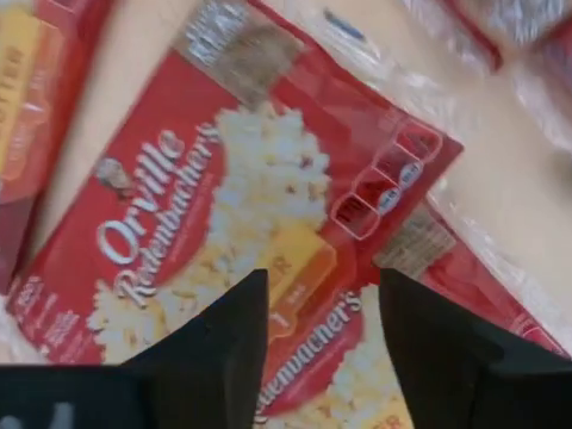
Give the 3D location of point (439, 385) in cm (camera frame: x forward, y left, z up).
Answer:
(7.2, -2.9, -3.2)

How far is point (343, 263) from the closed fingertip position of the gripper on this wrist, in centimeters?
3.0

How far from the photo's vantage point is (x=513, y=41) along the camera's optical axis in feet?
0.422

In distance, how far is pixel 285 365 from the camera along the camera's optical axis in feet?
0.488

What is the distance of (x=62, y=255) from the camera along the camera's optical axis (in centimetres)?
16.0

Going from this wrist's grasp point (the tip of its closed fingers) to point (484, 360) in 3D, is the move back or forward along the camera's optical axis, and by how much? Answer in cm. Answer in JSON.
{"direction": "back", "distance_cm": 5.0}

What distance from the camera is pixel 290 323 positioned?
0.468 ft

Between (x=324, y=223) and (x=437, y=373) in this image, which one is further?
(x=324, y=223)

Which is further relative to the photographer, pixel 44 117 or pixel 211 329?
pixel 44 117

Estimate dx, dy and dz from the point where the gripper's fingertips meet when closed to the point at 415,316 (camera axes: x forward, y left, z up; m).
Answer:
(-0.029, -0.015, -0.002)

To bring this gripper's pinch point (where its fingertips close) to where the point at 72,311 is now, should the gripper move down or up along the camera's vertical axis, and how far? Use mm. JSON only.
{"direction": "down", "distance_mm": 22}

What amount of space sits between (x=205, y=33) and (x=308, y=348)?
124 millimetres

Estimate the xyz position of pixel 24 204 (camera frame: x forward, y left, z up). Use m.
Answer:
(0.159, 0.108, 0.004)

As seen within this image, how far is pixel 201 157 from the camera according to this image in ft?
0.472

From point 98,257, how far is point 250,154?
0.077 meters

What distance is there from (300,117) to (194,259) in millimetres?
67

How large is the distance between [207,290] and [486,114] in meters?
0.122

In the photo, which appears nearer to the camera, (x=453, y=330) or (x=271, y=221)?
(x=453, y=330)

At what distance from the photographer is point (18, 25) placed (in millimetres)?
142

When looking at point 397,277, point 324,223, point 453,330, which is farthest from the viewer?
point 324,223

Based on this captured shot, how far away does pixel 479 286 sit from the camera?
0.141 metres

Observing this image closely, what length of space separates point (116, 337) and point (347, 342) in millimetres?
96

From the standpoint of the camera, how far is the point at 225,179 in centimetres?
14.3

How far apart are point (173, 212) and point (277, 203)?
41mm

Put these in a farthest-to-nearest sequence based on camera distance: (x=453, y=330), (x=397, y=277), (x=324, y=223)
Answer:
(x=324, y=223), (x=397, y=277), (x=453, y=330)

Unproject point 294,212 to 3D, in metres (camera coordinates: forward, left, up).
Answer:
(0.138, -0.003, 0.001)

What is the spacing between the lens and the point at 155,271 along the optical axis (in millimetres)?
153
